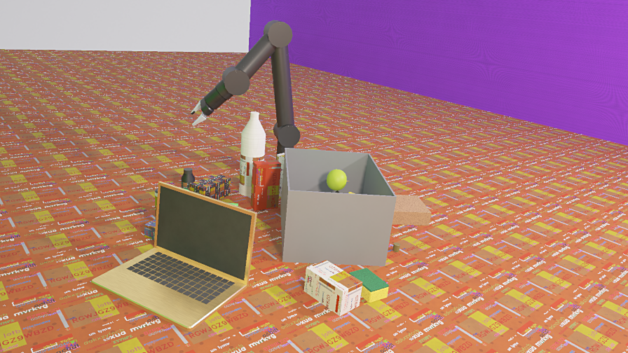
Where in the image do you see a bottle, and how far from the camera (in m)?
(251, 152), 1.721 m

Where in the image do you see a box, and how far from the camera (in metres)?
(333, 287), 1.142 metres

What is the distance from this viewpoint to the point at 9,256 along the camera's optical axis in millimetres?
1251

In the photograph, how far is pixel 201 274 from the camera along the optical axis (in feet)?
4.056

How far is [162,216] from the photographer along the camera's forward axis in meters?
1.307

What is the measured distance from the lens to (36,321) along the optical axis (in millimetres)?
1024

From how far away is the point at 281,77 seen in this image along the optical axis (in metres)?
1.841

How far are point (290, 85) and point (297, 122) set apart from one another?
3.500 ft

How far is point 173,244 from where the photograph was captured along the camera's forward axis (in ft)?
4.280

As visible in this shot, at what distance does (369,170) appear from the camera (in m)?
1.645

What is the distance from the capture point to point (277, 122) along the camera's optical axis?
1.928 m

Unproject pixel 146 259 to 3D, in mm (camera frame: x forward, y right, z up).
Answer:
(1277, -449, -223)

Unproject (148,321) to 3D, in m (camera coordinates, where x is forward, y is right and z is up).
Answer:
(1.061, -0.368, -0.323)

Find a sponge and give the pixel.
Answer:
[371, 285]

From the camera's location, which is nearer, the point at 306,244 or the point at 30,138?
the point at 306,244

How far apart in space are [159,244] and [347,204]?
53.6 cm

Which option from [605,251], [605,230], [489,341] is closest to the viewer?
[489,341]

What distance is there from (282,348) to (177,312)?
258mm

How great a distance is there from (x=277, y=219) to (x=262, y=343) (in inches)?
24.68

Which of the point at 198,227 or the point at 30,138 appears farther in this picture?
the point at 30,138
